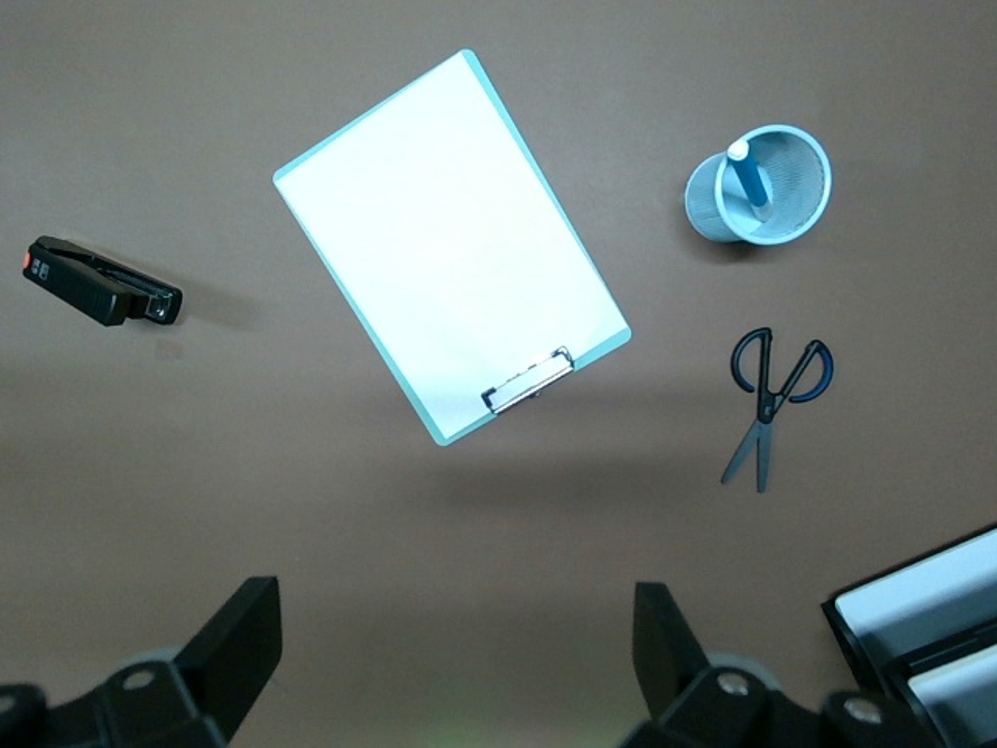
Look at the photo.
Q: What is the distance between the camera and the clipboard at pixel [430, 214] in mm?
A: 571 mm
Q: How long is the clipboard at pixel [430, 214] in mm?
A: 307 mm
Q: Could you tell me whether the clipboard at pixel [430, 214] would fit into a gap 520 mm wide? Answer yes or no.
A: yes
